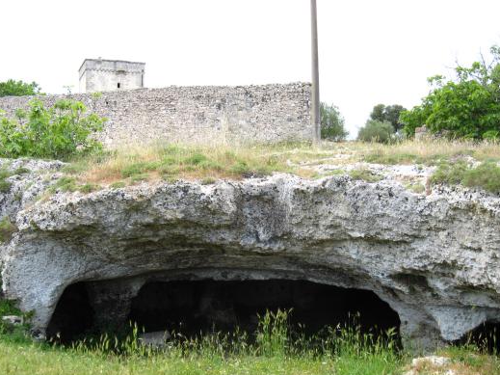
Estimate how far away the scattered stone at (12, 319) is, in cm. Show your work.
Opposite edges: (2, 320), (23, 320)
Real span ~ 31.0 cm
Span in pixels = 23 - 2 = 21 px
Focal length ~ 580 px
Distance from the camera = focal length * real span / span in pixels = 580 * 31.0 / 21 = 856.2 cm
